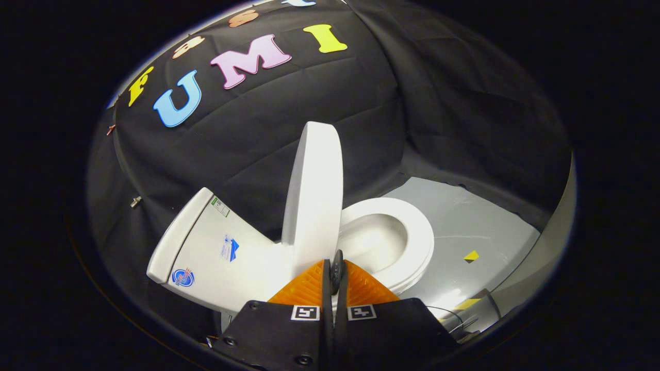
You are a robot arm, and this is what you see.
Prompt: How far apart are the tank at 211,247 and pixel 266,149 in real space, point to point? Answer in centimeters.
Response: 57.6 cm

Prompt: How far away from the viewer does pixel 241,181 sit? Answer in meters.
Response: 0.739 m

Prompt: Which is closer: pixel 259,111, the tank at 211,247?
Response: the tank at 211,247

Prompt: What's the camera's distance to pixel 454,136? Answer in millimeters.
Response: 692 mm

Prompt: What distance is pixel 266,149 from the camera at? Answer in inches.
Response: 28.0 in

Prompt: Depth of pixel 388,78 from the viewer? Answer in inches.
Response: 27.6 in

